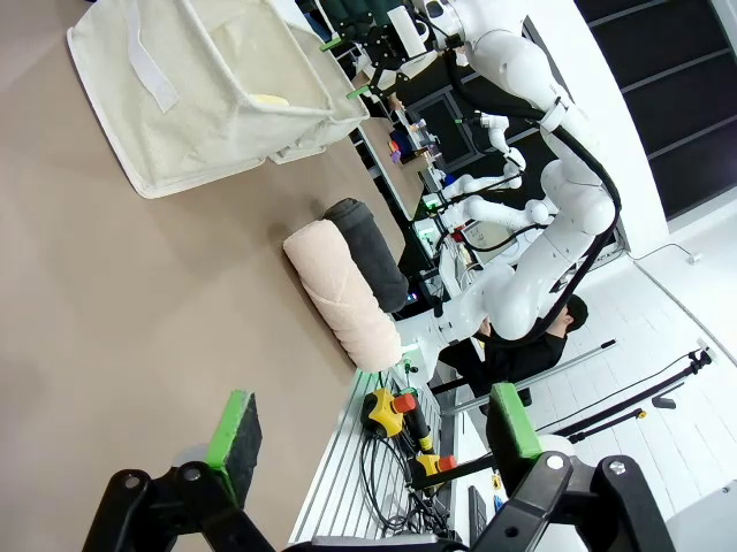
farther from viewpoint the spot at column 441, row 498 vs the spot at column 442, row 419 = the spot at column 442, row 419
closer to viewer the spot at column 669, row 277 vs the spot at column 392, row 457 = the spot at column 392, row 457
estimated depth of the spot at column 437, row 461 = 0.912 m
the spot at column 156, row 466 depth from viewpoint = 0.239 m
